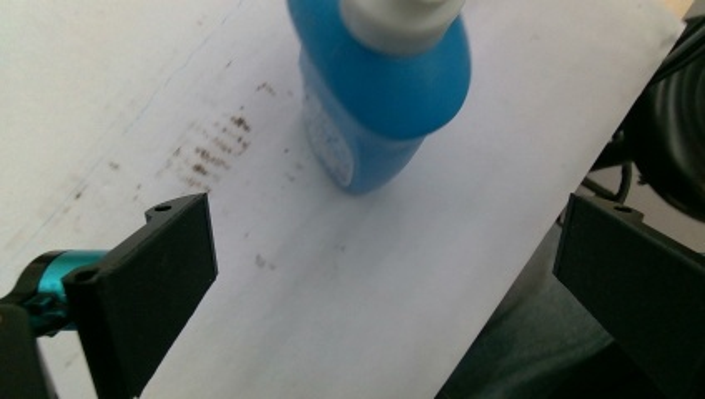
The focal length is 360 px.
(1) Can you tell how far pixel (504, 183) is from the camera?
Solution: Maybe 11 inches.
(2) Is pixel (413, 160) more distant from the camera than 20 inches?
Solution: No
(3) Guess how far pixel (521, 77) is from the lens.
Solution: About 12 inches from the camera.
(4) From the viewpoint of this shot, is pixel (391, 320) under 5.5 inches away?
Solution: No
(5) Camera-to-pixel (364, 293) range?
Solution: 11 inches.
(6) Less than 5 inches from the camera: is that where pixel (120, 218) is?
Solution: No
